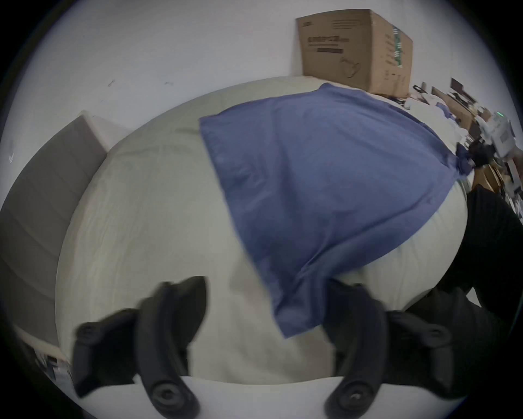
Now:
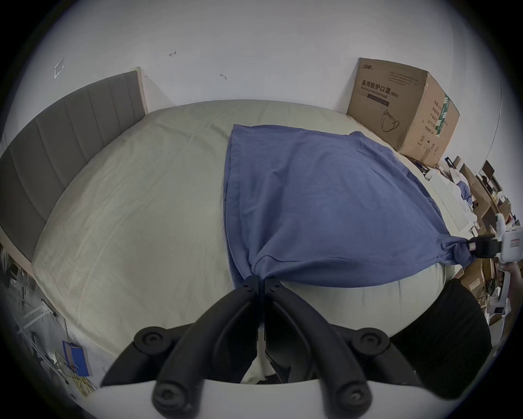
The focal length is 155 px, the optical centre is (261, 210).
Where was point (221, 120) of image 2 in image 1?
[183, 121]
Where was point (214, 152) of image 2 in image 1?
[190, 150]
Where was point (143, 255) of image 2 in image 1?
hidden
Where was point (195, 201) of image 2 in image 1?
[192, 208]
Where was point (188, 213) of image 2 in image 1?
[190, 224]
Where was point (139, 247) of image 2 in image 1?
[150, 290]
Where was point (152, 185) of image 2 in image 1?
[137, 213]
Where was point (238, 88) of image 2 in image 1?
[188, 89]
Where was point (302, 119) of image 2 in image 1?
[265, 91]
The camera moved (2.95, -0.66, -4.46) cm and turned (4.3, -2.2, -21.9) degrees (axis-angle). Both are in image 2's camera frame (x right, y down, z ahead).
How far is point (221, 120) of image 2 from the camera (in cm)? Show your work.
In image 1: (183, 121)
Lens distortion: too large to triangulate
Estimated depth ≈ 51.4 cm
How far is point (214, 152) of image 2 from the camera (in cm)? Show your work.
In image 1: (190, 150)
Lens distortion: too large to triangulate
Estimated depth ≈ 34.5 cm
